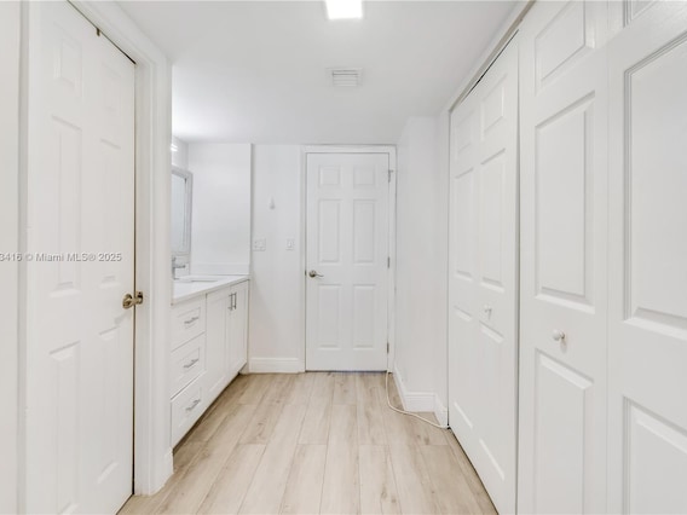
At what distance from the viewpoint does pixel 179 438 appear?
76.9 inches

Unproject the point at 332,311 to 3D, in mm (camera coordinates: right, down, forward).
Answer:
(-106, 510, 3301)

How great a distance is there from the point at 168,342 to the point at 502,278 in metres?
1.62

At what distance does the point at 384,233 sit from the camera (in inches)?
129

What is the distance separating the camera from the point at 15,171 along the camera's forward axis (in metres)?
1.01

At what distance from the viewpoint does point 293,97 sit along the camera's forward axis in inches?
86.2

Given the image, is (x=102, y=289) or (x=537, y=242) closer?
(x=537, y=242)

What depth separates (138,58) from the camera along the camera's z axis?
5.26 feet

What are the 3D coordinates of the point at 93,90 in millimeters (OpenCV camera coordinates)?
(-960, -645, 1365)

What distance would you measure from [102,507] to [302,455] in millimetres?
915

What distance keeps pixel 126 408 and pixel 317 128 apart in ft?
7.29

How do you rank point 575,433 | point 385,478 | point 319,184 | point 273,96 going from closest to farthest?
1. point 575,433
2. point 385,478
3. point 273,96
4. point 319,184

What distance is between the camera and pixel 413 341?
2.49 m

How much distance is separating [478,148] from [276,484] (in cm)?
196

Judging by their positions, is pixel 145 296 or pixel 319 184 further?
pixel 319 184

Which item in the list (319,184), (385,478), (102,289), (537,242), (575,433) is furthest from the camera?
(319,184)

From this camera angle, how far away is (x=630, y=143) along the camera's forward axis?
2.63ft

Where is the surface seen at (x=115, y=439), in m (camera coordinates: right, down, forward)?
(-0.98, 0.78, 1.52)

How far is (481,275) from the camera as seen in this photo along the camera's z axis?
1.72 meters

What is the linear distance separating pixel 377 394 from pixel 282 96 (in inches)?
90.4

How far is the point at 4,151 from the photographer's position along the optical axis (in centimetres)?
97

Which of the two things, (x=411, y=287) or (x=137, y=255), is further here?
(x=411, y=287)

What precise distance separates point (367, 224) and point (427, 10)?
2.02 metres
